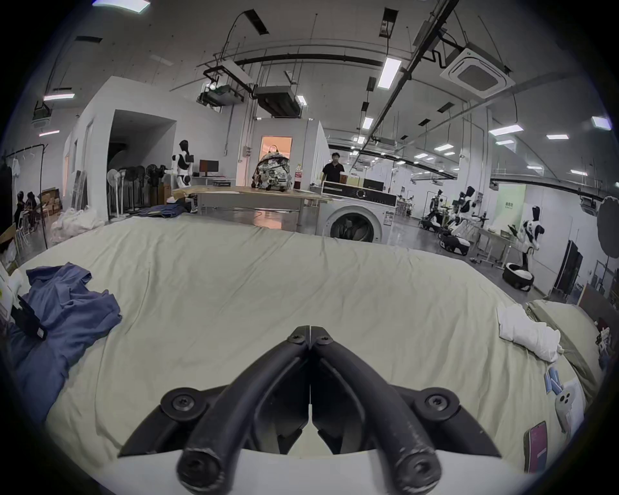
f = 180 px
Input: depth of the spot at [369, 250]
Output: About 0.76 meters
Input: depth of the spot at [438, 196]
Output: About 5.35 meters
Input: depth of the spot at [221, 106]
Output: About 4.57 meters
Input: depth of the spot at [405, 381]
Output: About 0.21 meters
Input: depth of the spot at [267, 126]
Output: About 5.57 meters
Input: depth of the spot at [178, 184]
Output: About 3.02 meters
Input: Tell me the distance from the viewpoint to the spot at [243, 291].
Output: About 0.39 meters
